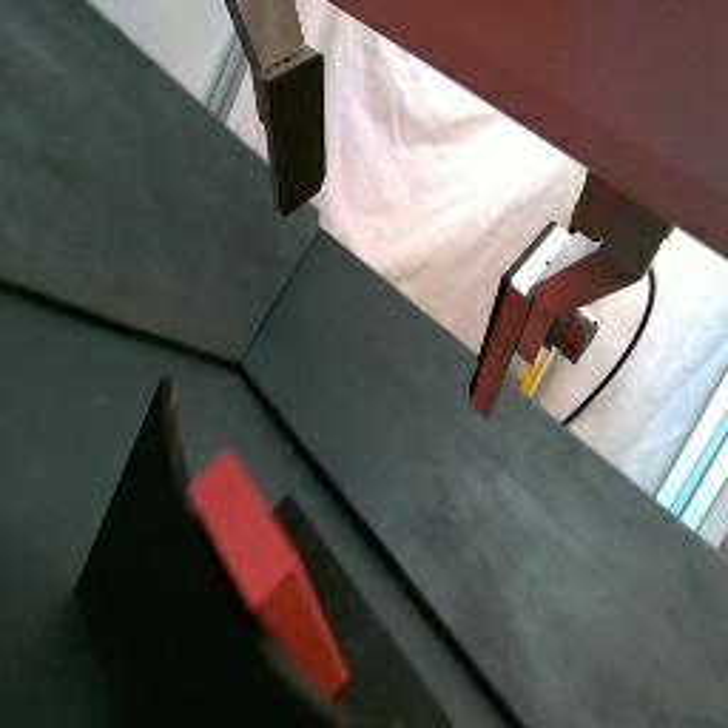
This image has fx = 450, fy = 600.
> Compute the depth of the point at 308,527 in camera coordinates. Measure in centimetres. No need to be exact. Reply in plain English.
From the viewpoint of this photo, the point at 308,527 is 24 cm away.
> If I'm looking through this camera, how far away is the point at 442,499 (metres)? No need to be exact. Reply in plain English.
From the viewpoint of this photo, the point at 442,499 is 0.37 m away.
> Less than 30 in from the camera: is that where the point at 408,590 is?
Yes
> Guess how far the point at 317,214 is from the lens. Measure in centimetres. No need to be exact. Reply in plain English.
The camera is separated from the point at 317,214 by 62 cm.
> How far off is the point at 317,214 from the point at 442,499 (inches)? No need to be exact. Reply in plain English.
Straight-line distance, the point at 442,499 to the point at 317,214: 15 in.
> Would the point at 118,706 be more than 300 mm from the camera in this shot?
No
